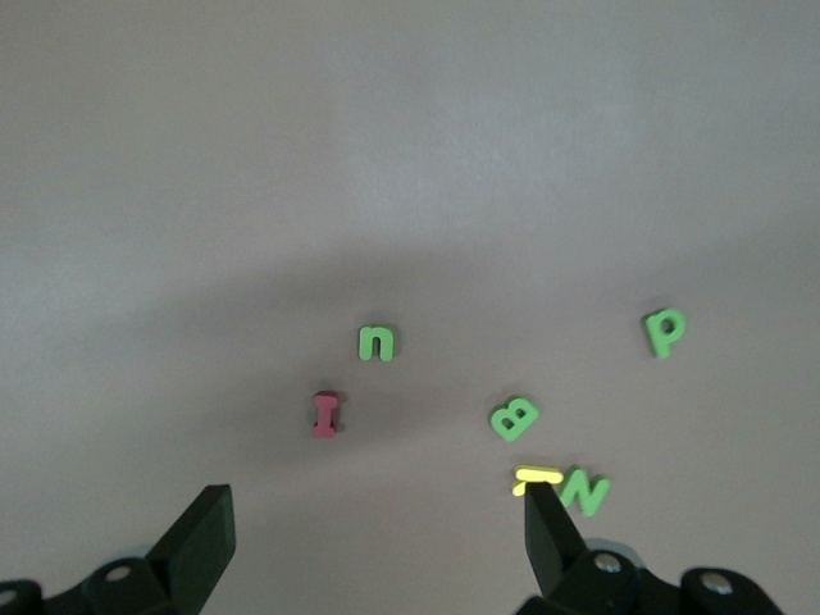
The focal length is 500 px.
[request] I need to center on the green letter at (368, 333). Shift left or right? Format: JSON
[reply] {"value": "left"}
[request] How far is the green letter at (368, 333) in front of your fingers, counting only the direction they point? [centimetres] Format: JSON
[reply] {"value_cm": 16.3}
